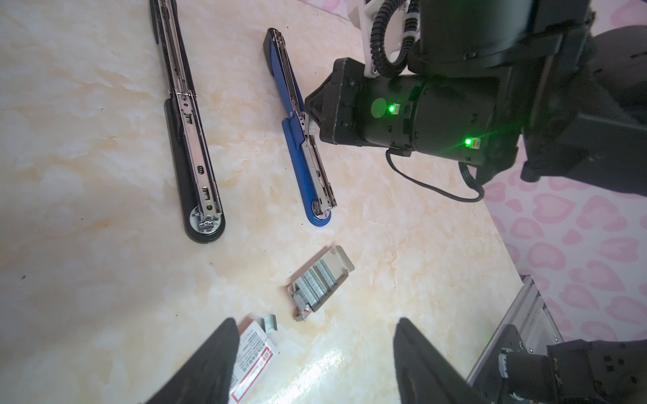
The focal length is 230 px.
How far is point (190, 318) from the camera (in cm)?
20.0
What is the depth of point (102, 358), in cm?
16.6
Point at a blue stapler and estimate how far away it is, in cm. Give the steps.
Pixel: (300, 127)
Opposite edges: (274, 29), (324, 224)
Size in pixels = sqrt((324 - 274)^2 + (224 - 29)^2) = 201 px
Real size ≈ 28.4 cm
Depth = focal length * real size / size in pixels = 230 * 28.4 / 201 = 32.5 cm
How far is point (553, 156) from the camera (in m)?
0.12
